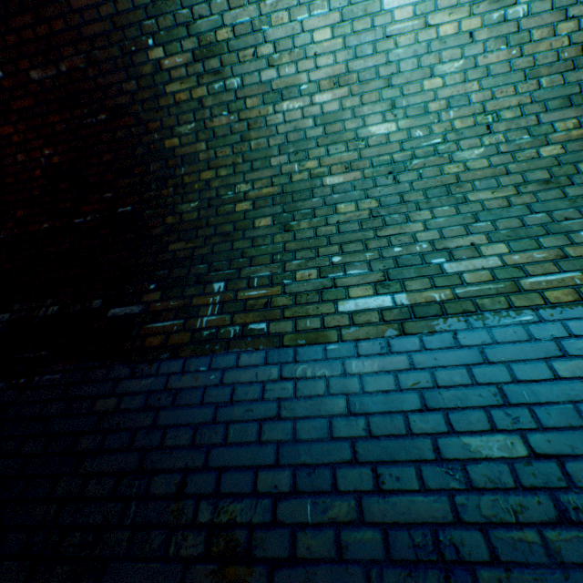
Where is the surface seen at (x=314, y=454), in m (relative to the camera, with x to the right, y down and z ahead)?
(0.09, 0.66, 1.18)

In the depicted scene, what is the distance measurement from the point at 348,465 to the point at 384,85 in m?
2.63

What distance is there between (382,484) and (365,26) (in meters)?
3.03

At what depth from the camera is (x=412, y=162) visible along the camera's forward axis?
2154 mm

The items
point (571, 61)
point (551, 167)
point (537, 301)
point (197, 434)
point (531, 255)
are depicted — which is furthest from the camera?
point (571, 61)

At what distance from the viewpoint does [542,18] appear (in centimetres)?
211

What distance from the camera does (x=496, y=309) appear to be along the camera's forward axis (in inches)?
56.9

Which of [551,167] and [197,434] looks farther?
[551,167]

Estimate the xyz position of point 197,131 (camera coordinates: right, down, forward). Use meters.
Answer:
(-0.82, -1.39, 2.54)

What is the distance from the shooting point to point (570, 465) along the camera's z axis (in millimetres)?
1000

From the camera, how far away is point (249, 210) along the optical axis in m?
2.29

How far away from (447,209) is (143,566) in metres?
2.37

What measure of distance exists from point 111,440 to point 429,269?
1.89 meters

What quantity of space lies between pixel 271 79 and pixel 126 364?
2.44 meters

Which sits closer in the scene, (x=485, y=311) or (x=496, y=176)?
(x=485, y=311)

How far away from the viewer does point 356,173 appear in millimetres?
2215

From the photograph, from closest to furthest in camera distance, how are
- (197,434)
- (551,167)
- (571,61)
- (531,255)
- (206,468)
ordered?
1. (206,468)
2. (197,434)
3. (531,255)
4. (551,167)
5. (571,61)

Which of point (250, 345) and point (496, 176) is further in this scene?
point (496, 176)

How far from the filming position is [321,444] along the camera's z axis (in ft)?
3.94

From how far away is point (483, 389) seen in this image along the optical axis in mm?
1216

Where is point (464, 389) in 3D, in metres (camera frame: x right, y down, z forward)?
(0.73, 0.41, 1.23)

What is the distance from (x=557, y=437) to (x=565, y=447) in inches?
1.3

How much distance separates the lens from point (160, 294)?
2021 millimetres
